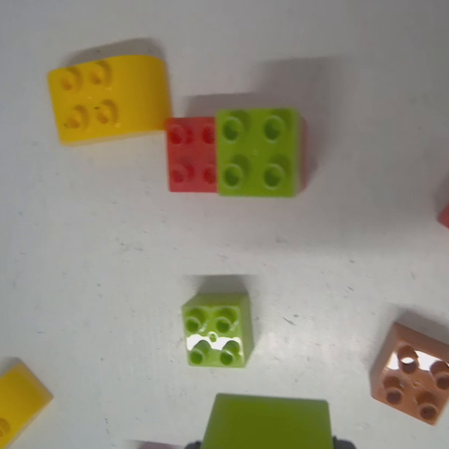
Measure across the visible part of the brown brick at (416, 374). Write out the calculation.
Physical span ≈ 3.5 cm
Endpoints: (399, 410), (433, 339)
Apparent span = sqrt((433 - 399)^2 + (410 - 339)^2) = 79 px
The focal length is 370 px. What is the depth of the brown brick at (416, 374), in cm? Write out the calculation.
Depth = focal length * physical span / apparent span = 370 * 3.5 / 79 = 16.4 cm
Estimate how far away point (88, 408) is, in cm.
23.6
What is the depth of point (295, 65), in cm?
16.6
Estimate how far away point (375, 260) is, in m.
0.177
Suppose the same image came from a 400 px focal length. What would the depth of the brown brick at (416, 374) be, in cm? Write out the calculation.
Depth = focal length * physical span / apparent span = 400 * 3.5 / 79 = 17.7 cm
